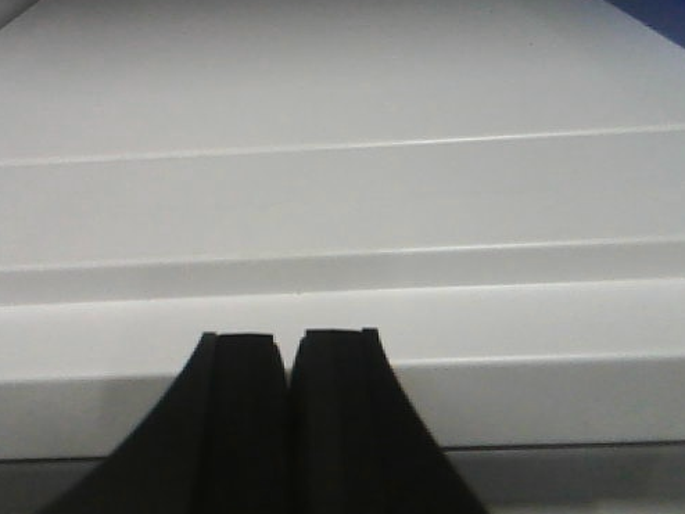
Which of the two, the surface at x=621, y=56 or the surface at x=609, y=15, is further from the camera? -> The surface at x=609, y=15.
Estimate the camera's range to the surface at x=253, y=171. [cm] Round it. -> 21 cm.
How far is the surface at x=538, y=322 from me, looking through this camera (cm)? Round it. -> 16 cm.
What's the z-distance of the surface at x=434, y=136 from the camera (cm)? Round it. -> 22 cm.
How far from the camera would you say the surface at x=20, y=169 is (cm)? Round it. -> 21 cm.
Measure how far the surface at x=20, y=169 and the surface at x=609, y=15 are from each other. [cm] Round it. -> 25 cm.
How far from the camera would you say the surface at x=393, y=259 is (cm)? Round it. -> 18 cm.
Measure how far the surface at x=253, y=171 and the surface at x=434, y=136 are from each other. [cm] Round it. -> 6 cm.
